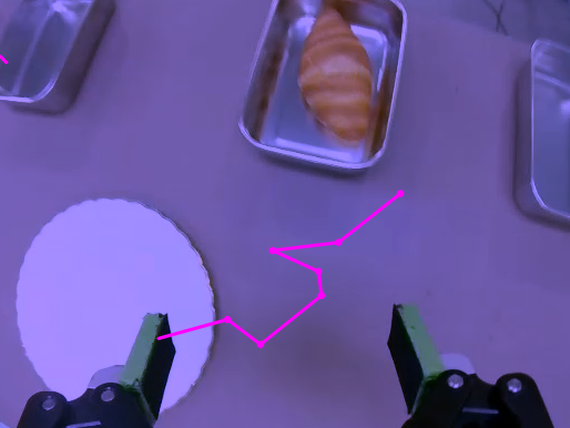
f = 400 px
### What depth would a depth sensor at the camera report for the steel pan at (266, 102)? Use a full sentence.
The steel pan at (266, 102) appears at a camera distance of 15 inches.

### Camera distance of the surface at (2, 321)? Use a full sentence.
The surface at (2, 321) lies at roughly 15 inches from the camera.

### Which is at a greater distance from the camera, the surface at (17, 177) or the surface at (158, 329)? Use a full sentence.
Depth comparison of the surface at (17, 177) and the surface at (158, 329): the farther is the surface at (17, 177).

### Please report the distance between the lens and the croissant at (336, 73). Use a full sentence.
Seen from the camera, the croissant at (336, 73) lies at a depth of 13 inches.

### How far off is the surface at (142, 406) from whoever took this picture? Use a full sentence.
Along the camera's viewing axis, the surface at (142, 406) is 4 inches out.

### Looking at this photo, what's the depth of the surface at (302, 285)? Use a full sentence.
By my estimate, the surface at (302, 285) is 14 inches from the camera.

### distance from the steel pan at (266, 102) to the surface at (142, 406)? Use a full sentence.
distance from the steel pan at (266, 102) to the surface at (142, 406) is roughly 13 inches

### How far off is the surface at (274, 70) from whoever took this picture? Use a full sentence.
The surface at (274, 70) sits 15 inches from the camera.

